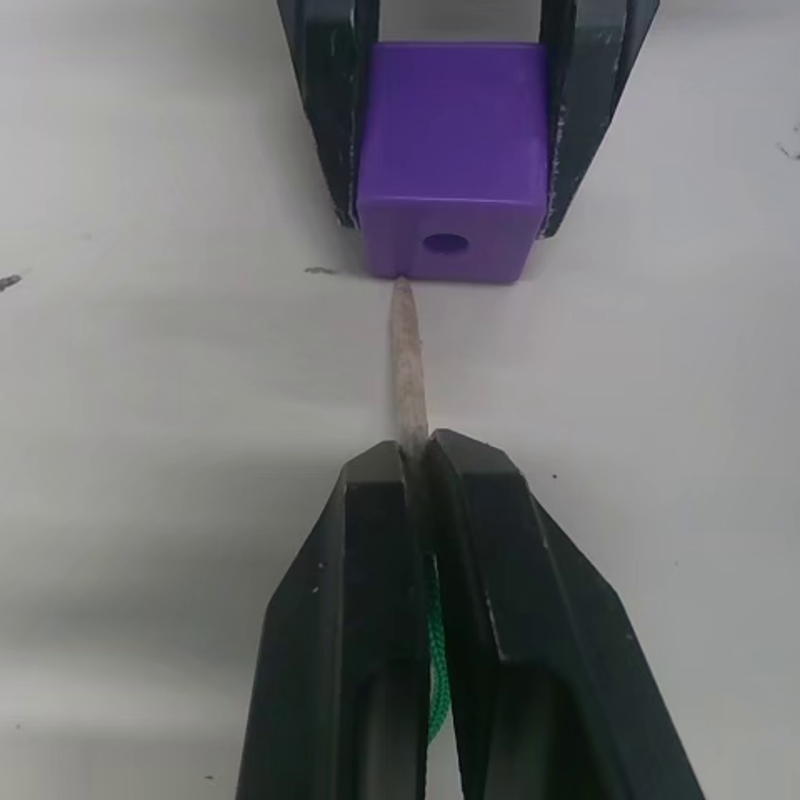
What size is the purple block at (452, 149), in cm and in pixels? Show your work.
True size: about 3.7 cm
Edge pixels: (452, 44), (452, 279)
Size in the image = 279 - 44 = 235 px
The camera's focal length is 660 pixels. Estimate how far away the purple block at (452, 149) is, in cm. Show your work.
Depth = focal length * true size / size in the image = 660 * 3.7 / 235 = 10.4 cm
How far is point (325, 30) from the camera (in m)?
0.096
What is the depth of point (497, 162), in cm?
9.8
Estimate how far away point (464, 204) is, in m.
0.098
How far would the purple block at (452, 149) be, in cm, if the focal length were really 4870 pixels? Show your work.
Depth = focal length * true size / size in the image = 4870 * 3.7 / 235 = 76.7 cm
